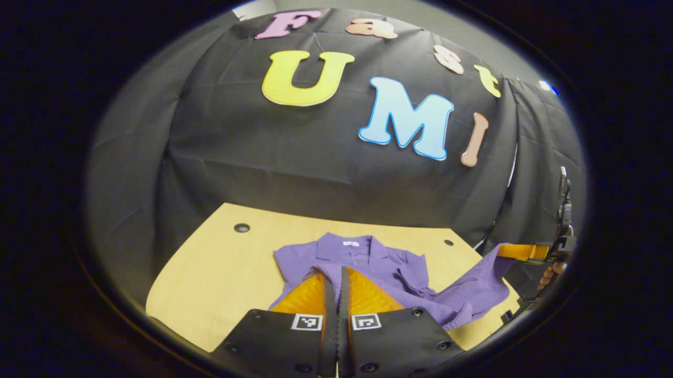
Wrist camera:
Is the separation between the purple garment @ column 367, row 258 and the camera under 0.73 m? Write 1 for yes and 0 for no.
1

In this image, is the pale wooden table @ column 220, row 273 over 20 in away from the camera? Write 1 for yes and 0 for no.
0

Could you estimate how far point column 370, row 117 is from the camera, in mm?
~567 mm

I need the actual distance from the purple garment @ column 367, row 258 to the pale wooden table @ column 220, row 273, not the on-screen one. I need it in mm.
~429 mm

